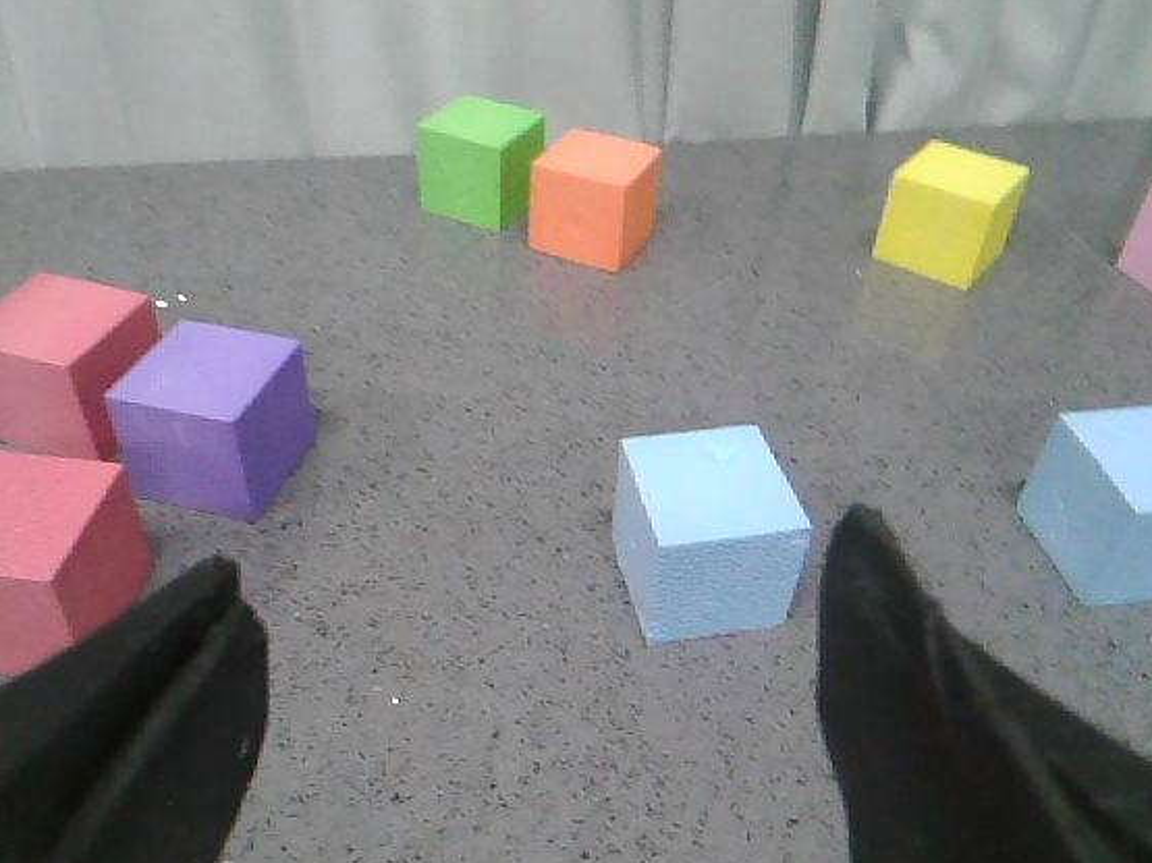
* **the purple cube at (210,413) grasp width:** 9.4 cm.
